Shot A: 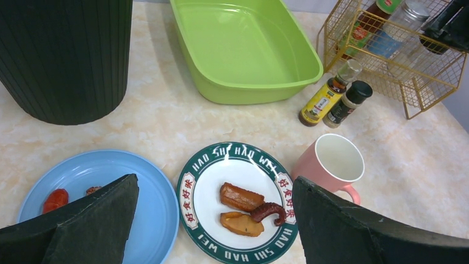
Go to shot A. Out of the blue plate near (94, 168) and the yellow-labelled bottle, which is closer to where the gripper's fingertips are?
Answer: The blue plate
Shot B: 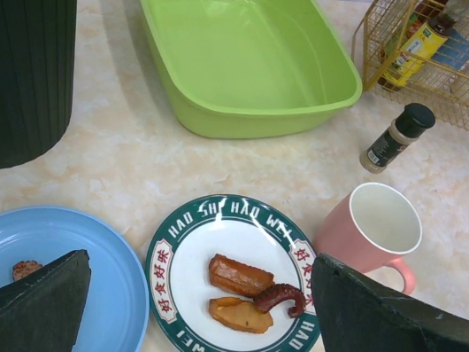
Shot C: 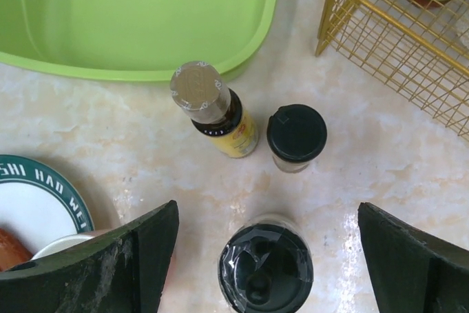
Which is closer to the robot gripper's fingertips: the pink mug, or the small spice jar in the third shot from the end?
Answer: The pink mug
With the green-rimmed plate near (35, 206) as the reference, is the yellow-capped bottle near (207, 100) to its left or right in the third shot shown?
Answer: Right
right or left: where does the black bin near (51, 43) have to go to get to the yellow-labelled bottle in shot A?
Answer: Right
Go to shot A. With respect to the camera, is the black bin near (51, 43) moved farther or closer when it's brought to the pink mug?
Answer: Farther
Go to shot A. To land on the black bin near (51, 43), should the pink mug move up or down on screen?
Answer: Up
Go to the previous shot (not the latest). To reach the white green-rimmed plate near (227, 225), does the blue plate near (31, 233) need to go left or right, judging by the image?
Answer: Right
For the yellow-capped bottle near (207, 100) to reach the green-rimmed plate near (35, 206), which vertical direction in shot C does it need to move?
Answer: Down
